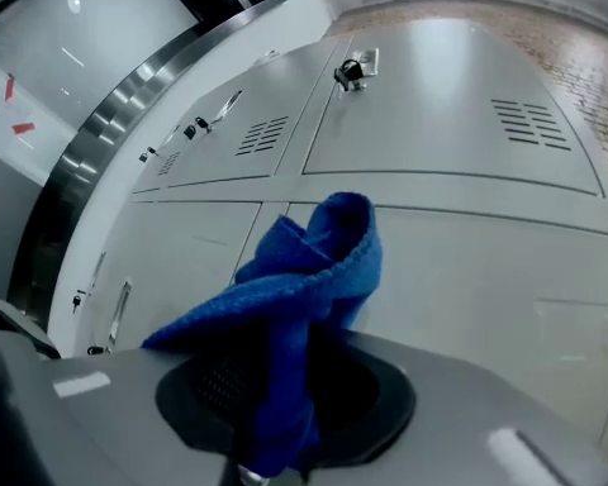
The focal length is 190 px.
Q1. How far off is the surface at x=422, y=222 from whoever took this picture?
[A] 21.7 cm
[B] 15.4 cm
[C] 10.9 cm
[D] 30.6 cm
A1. [C] 10.9 cm

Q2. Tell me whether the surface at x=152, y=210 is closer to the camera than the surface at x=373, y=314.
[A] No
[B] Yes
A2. [A] No

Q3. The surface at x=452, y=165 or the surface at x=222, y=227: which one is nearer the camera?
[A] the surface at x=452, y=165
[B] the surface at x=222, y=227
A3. [A] the surface at x=452, y=165

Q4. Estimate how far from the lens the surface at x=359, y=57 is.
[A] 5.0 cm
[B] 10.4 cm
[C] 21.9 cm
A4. [C] 21.9 cm

